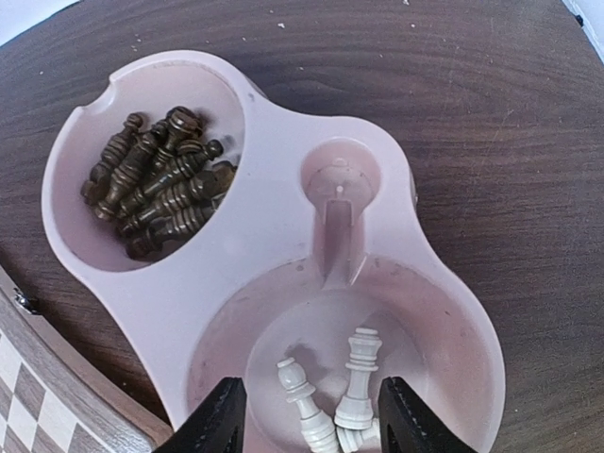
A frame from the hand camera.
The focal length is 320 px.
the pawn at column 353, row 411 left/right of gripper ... Right
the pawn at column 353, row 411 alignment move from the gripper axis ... Right by 0.020 m, down by 0.042 m
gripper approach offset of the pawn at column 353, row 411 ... 0.021 m
